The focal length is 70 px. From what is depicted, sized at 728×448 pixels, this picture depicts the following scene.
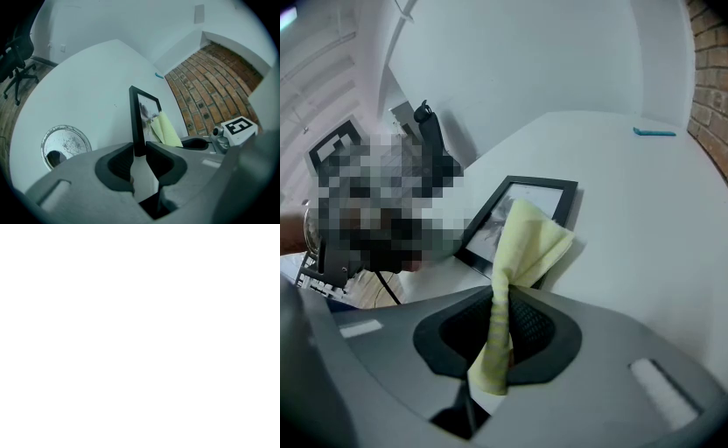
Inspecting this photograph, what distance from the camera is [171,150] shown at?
73 millimetres

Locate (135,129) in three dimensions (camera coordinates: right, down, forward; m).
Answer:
(-0.007, 0.032, 0.109)

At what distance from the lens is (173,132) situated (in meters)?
0.130

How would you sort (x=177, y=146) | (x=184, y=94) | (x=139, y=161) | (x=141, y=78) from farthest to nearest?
(x=184, y=94)
(x=141, y=78)
(x=177, y=146)
(x=139, y=161)

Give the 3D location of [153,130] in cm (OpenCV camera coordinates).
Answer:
(2.9, 4.3, 14.0)

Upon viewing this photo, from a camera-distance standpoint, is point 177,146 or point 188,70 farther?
point 188,70

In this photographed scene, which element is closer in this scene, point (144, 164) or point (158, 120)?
point (144, 164)

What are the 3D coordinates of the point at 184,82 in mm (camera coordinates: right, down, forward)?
(379, -243, 482)

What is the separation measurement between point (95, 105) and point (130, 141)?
0.081 metres

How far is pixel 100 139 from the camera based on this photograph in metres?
0.076

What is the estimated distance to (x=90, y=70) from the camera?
106 mm

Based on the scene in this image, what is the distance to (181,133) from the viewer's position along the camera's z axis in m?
0.277

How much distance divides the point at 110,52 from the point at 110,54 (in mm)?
28

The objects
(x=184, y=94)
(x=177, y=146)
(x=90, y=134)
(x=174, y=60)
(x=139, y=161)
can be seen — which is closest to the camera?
(x=90, y=134)

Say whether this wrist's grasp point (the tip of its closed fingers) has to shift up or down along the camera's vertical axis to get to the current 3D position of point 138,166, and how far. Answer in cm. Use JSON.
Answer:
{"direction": "down", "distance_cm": 3.7}

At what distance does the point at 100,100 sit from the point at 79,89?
0.039m

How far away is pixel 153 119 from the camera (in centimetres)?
15.4

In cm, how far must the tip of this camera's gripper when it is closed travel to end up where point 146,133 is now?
1.6

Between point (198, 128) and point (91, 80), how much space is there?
525 mm

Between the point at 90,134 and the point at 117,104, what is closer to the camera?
the point at 90,134

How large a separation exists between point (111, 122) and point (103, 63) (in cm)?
15.6

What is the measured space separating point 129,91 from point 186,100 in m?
0.467

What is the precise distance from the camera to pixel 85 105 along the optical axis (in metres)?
0.080

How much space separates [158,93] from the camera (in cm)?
28.6

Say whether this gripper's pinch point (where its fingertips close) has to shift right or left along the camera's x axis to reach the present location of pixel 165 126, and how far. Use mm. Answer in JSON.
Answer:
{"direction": "right", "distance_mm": 46}

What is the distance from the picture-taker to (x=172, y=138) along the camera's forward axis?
0.414ft

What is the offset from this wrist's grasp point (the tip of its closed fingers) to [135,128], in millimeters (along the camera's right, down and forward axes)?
(-15, -23, 0)
